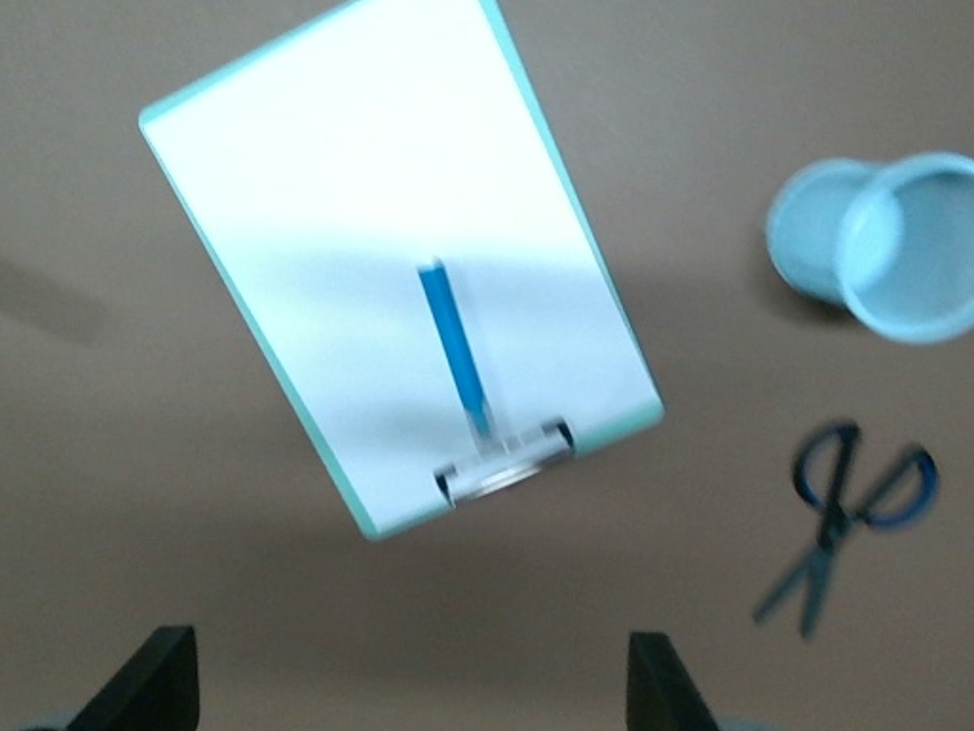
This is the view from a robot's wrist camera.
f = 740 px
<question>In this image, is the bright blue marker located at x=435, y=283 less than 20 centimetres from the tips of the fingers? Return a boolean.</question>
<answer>False</answer>
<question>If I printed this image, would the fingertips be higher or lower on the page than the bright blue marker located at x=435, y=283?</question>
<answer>Lower</answer>
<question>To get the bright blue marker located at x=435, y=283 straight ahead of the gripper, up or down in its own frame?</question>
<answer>Up</answer>
